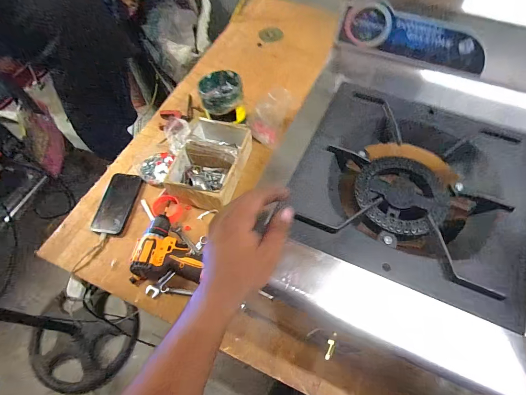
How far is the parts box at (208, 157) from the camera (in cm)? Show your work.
Edges: (229, 123), (192, 206)
Real size across the line of sight ≈ 22.9 cm
Apparent size = √((229 − 192)² + (206 − 123)²) = 91 px
Focal length ≈ 290 px
Distance = focal length × real size ÷ apparent size = 290 × 22.9 ÷ 91 = 73.0 cm
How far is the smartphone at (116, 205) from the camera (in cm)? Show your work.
Edges: (130, 174), (104, 234)
Real size across the line of sight ≈ 16.6 cm
Apparent size = √((130 − 104)² + (234 − 174)²) = 65 px
Distance = focal length × real size ÷ apparent size = 290 × 16.6 ÷ 65 = 74.1 cm
